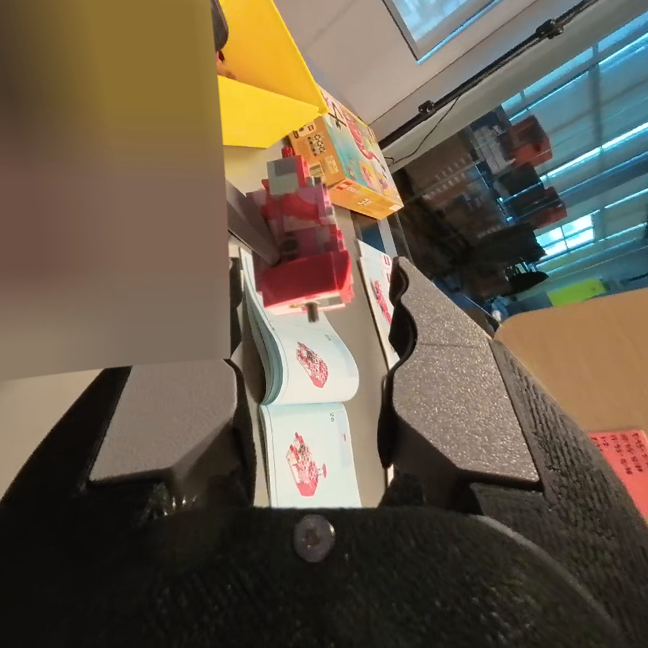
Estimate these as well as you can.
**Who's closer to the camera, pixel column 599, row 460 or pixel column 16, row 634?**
Pixel column 16, row 634.

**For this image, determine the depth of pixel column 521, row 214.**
437.4 centimeters.

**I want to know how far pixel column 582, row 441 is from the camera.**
7.1 centimeters.

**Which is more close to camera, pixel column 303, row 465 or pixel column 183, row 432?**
Pixel column 183, row 432.

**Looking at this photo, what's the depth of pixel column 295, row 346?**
33.6 centimeters.

